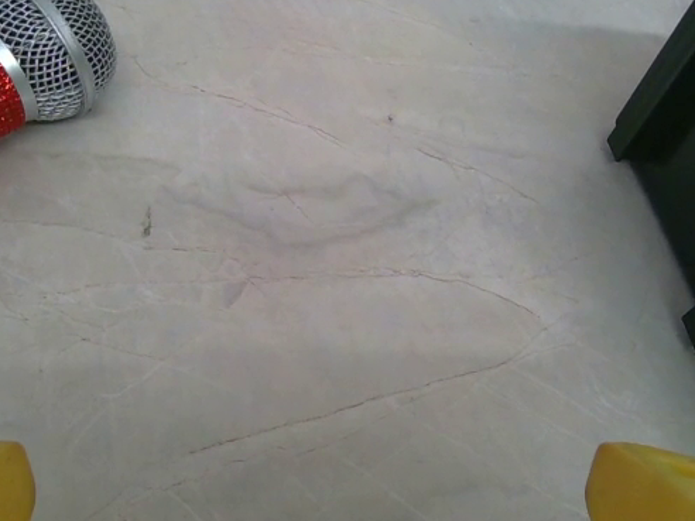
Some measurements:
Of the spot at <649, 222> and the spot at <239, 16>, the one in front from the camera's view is the spot at <649, 222>.
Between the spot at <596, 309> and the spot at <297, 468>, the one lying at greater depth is the spot at <596, 309>.
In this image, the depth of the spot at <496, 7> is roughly 31.9 cm.
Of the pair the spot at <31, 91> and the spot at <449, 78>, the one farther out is the spot at <449, 78>.
